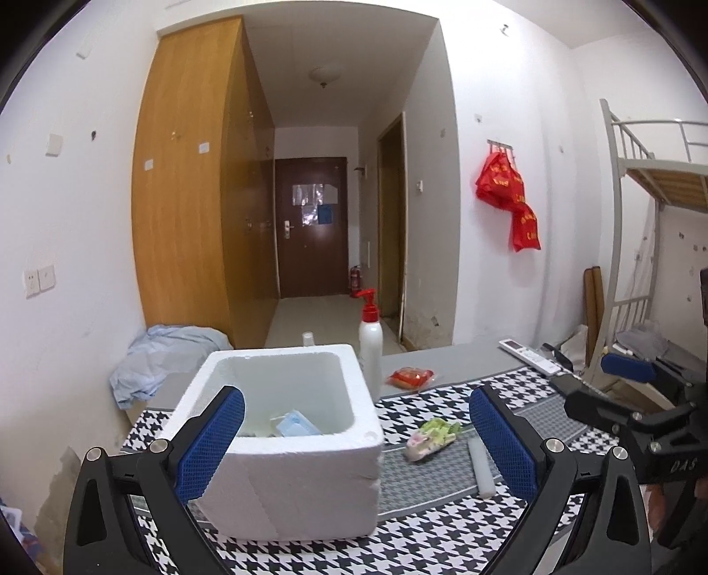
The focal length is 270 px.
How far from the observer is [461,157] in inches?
48.40

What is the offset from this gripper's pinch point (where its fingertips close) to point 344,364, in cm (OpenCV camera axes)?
(-1.2, 2.5, 15.1)

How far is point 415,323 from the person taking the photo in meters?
2.088

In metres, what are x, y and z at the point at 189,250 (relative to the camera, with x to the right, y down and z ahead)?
(-0.877, -0.302, 1.217)

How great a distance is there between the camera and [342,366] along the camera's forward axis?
10.90 inches

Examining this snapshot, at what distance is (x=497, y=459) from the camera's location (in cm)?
7.6

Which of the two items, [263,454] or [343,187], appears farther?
[343,187]

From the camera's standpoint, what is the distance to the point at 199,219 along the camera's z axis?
1.183m

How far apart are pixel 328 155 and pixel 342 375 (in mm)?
3877

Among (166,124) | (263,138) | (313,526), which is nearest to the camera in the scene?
(313,526)

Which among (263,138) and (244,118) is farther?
(263,138)

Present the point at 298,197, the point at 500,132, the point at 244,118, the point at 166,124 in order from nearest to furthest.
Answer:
the point at 166,124
the point at 500,132
the point at 244,118
the point at 298,197

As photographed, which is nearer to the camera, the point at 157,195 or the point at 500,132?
the point at 157,195

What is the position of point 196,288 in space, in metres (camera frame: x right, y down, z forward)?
(-0.862, -0.102, 1.284)

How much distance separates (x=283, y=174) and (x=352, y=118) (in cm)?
123.9

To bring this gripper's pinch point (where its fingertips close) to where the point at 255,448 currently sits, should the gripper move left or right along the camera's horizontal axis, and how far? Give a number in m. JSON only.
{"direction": "left", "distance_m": 0.070}

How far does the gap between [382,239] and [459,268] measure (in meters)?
1.492

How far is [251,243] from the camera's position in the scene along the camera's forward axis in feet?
6.596

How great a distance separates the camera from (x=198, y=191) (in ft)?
3.730

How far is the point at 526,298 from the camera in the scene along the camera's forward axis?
156.6 cm

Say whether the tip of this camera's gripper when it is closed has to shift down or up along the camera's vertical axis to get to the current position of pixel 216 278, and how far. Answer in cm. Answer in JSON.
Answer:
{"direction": "up", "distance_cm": 18.8}

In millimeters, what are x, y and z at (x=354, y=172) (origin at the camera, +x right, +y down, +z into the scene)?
(-27, -1929, 3551)

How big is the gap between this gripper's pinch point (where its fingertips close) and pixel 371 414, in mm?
88

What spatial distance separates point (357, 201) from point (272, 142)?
147.6cm

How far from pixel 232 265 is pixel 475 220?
1389 millimetres

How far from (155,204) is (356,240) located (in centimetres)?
298.4

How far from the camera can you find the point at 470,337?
155.3 centimetres
